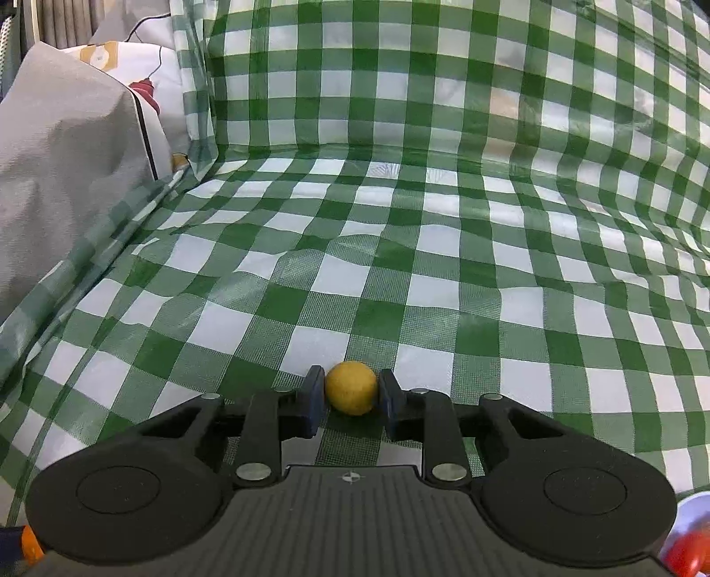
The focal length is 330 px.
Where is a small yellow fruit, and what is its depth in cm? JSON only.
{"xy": [351, 387], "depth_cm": 13.3}
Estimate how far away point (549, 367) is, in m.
0.172
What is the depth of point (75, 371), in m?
0.156
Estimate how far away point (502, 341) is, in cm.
18.6
